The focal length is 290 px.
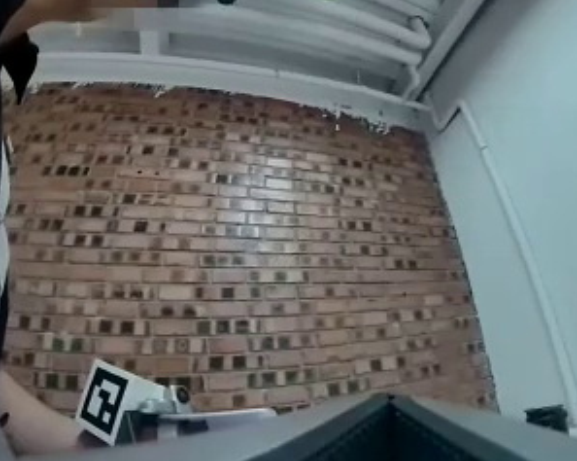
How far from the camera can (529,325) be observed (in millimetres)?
835

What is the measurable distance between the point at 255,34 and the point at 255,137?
77.0 centimetres

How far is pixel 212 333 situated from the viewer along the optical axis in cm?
98.6

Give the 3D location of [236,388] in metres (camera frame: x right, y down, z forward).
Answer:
(-0.192, 0.495, 0.911)

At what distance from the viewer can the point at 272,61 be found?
1.804 m

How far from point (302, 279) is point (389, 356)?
0.448 metres

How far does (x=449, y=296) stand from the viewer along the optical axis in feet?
3.813

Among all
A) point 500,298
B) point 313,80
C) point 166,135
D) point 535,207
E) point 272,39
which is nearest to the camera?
point 535,207

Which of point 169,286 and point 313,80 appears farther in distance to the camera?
point 313,80

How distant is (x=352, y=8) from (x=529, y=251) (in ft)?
4.612

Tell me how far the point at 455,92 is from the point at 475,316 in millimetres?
1237

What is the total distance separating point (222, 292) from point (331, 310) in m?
0.394

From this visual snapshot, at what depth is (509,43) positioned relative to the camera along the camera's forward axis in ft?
3.258

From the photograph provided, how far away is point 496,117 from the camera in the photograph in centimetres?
108.7

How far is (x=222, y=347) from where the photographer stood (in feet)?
3.177

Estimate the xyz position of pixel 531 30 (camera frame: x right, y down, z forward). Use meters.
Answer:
(0.965, -0.932, 0.862)

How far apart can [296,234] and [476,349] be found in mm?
948

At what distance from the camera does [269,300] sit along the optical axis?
106.5 cm

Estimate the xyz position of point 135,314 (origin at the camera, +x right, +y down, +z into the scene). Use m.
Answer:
(-0.523, 0.264, 0.983)

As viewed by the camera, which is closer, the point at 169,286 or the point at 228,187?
the point at 169,286

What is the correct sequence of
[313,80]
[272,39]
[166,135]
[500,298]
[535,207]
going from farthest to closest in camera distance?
[272,39] → [313,80] → [166,135] → [500,298] → [535,207]

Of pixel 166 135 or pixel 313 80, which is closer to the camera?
pixel 166 135

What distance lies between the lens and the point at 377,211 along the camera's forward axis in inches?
52.26
